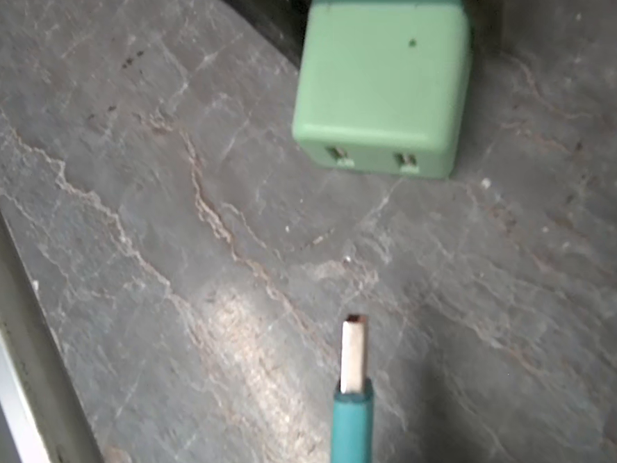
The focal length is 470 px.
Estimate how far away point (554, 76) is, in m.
0.128
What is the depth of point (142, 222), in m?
0.149
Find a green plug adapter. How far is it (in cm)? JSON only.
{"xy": [384, 70], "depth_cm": 10.9}
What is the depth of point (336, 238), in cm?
13.3
